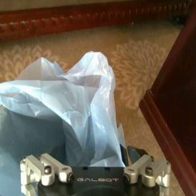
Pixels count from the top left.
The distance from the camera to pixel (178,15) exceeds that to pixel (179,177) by 453 millimeters.
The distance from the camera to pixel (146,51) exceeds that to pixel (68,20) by 210 millimeters.
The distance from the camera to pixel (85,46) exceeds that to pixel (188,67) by 311 millimeters.
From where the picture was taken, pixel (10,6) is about 524 millimeters away.
